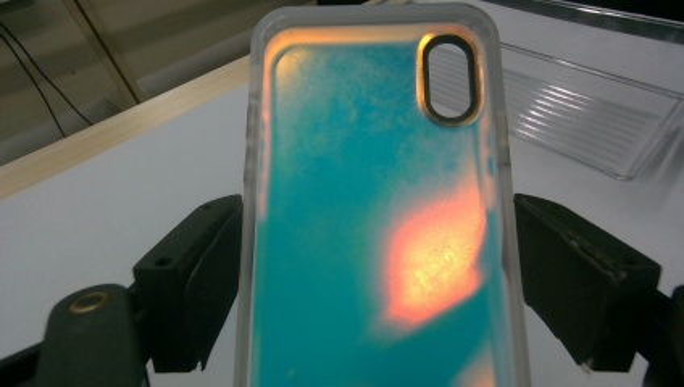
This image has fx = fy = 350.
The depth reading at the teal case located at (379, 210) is 9 cm.
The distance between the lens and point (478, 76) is 9 cm.
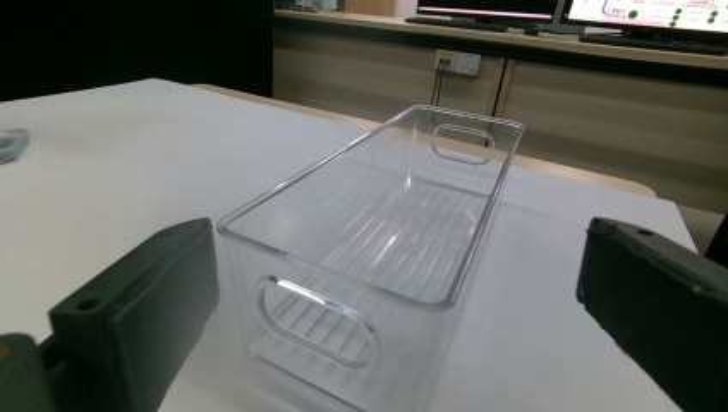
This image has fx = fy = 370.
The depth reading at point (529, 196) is 36 cm.
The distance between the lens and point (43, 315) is 20 cm.
